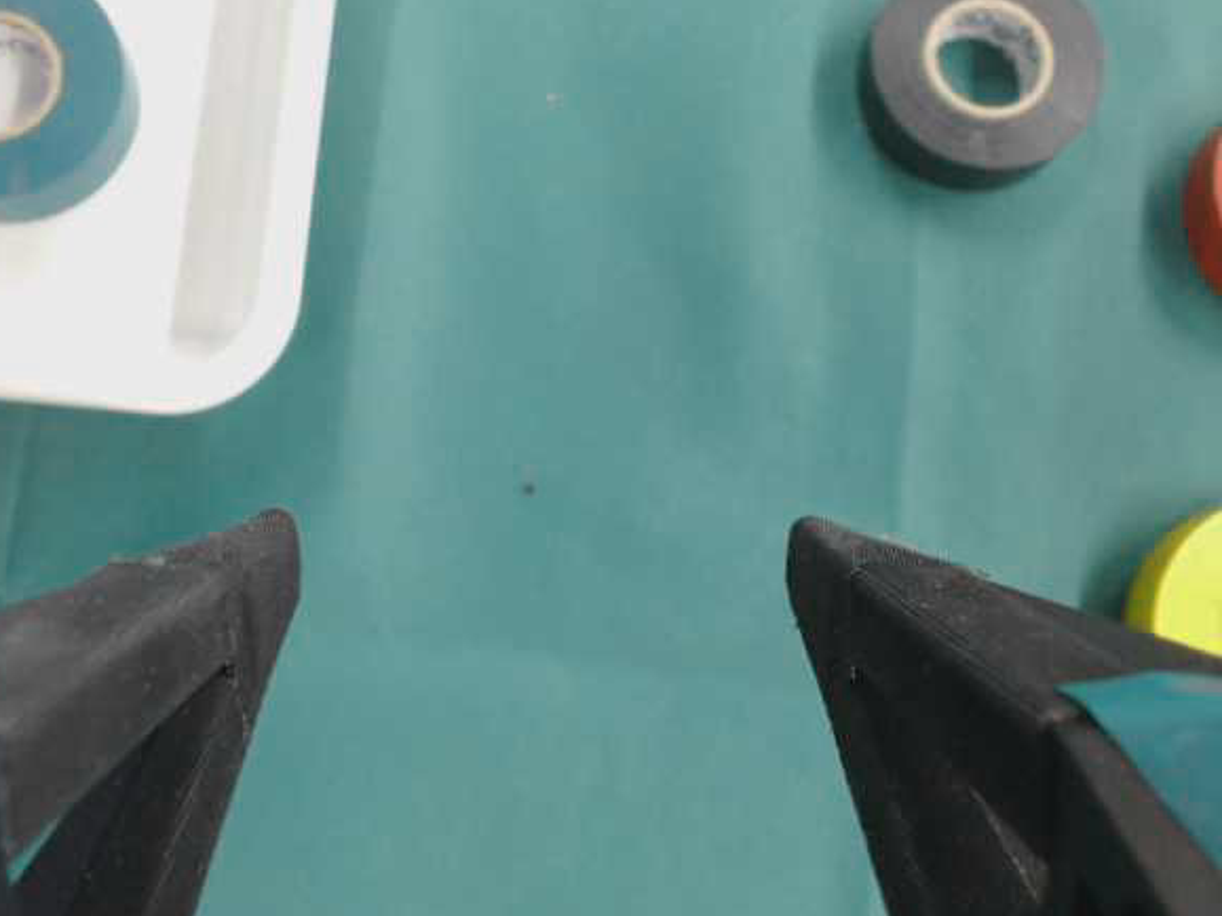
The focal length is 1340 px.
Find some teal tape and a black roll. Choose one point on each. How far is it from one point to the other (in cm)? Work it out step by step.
Teal tape: at (28, 169), depth ≈ 36.3 cm
Black roll: at (961, 144), depth ≈ 37.8 cm
Offset in the image plane ≈ 25.8 cm
Depth offset = 37.8 − 36.3 = 1.5 cm
Distance = √(offset in the image plane² + depth offset²) = √(25.8² + 1.5²) = 25.8 cm
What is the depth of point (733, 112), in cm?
39.5
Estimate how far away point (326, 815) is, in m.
0.361
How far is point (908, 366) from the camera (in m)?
0.386
